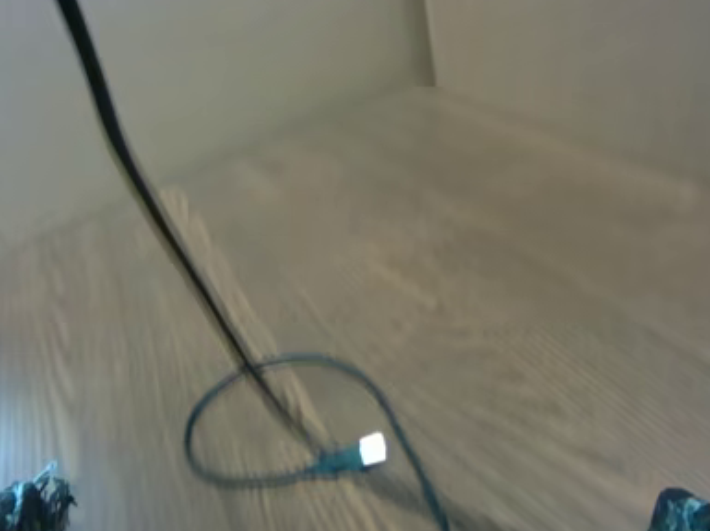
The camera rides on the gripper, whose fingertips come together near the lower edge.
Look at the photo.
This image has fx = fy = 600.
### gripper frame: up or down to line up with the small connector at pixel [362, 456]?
down

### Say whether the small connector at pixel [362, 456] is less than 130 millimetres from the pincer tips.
no

